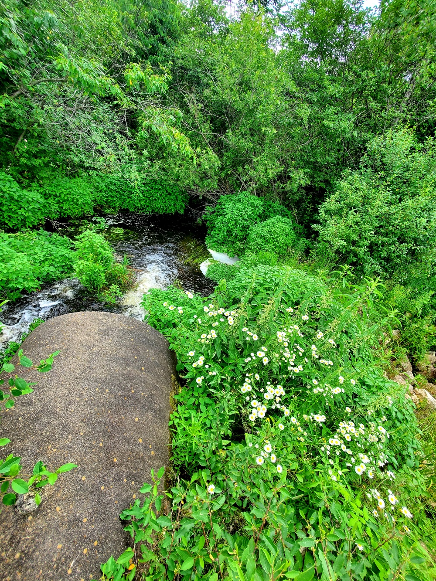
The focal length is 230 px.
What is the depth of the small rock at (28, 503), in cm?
121.1
